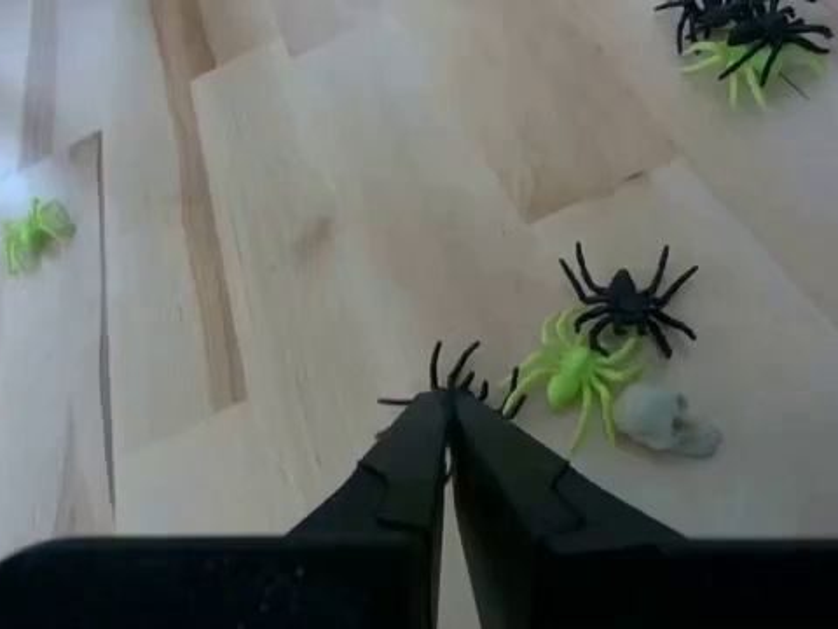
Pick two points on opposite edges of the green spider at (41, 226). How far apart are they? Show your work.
Physical size: about 2.7 cm
Opposite edges: (4, 254), (63, 210)
Size in the image = sqrt((63 - 4)^2 + (254 - 210)^2) = 74 px
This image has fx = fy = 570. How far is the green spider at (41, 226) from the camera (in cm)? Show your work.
Depth = focal length * physical size / size in the image = 570 * 2.7 / 74 = 20.8 cm
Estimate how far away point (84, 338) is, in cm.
18.3
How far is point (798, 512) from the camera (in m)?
0.103
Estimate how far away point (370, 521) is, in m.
0.060
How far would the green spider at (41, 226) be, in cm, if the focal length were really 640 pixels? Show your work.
Depth = focal length * physical size / size in the image = 640 * 2.7 / 74 = 23.4 cm
